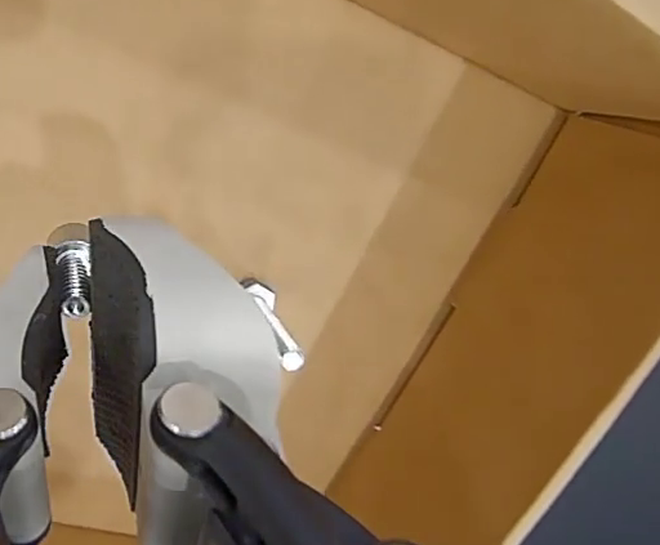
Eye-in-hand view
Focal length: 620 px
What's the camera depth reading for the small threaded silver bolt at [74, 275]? approx. 4.6 in
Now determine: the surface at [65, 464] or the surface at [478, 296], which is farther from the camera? the surface at [478, 296]
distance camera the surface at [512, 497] approx. 8.1 in
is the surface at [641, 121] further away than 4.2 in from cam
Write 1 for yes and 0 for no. 1
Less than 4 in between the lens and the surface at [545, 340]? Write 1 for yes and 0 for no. 0
